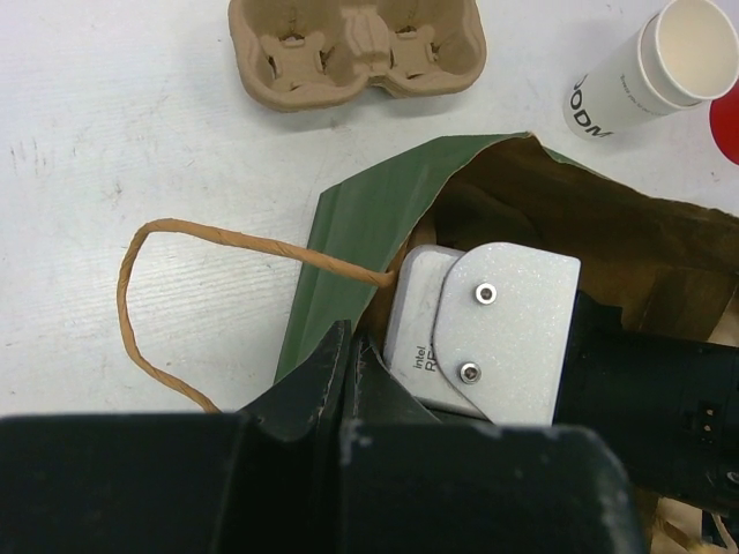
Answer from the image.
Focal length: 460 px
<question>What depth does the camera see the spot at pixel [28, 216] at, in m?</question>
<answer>0.345 m.</answer>
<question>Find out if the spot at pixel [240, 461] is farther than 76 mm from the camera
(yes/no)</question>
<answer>No.</answer>
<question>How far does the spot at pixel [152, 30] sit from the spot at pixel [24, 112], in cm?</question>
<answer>12.0 cm.</answer>
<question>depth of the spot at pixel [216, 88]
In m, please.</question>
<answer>0.387 m.</answer>
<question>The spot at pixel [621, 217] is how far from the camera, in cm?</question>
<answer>20.2 cm.</answer>
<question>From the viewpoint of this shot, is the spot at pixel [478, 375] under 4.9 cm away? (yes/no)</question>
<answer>No.</answer>
